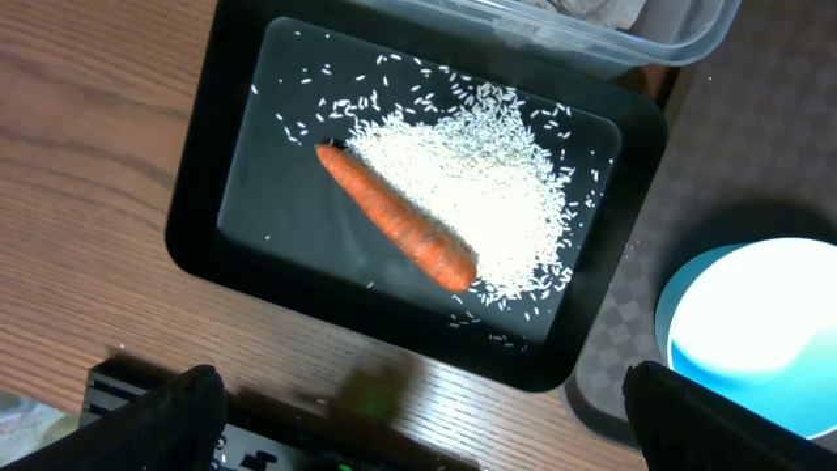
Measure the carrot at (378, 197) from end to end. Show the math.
Physical span ≈ 13.2 cm
Edges: (322, 145), (470, 284)
Span in pixels = sqrt((470 - 322)^2 + (284 - 145)^2) = 203 px
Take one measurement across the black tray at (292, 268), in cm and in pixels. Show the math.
Physical span ≈ 28.0 cm
Edges: (195, 108), (619, 255)
Span in pixels = sqrt((619 - 195)^2 + (255 - 108)^2) = 449 px
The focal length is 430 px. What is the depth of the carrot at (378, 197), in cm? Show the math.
Distance = focal length * physical span / span in pixels = 430 * 13.2 / 203 = 28.0 cm
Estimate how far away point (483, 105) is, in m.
0.275
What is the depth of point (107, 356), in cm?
33.0
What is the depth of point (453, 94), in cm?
27.7
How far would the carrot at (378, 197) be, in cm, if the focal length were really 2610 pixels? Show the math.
Distance = focal length * physical span / span in pixels = 2610 * 13.2 / 203 = 169.7 cm
